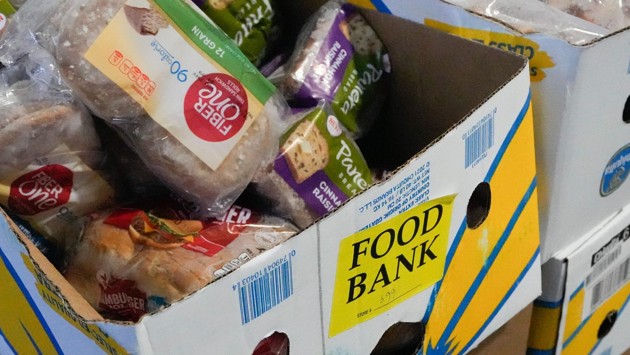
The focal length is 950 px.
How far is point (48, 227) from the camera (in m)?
0.815
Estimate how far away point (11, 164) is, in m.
0.770
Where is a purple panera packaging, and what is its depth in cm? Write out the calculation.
Position in the image: (338, 67)
Endpoints: (324, 5), (357, 137)
Apparent span = √((357 - 324)² + (137 - 5)²) = 136 px
Real span ≈ 13.8 cm
Depth = focal length · real span / apparent span = 950 · 13.8 / 136 = 96.4 cm
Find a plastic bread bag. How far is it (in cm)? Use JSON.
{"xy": [153, 70], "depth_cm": 76.0}
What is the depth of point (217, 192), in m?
0.792
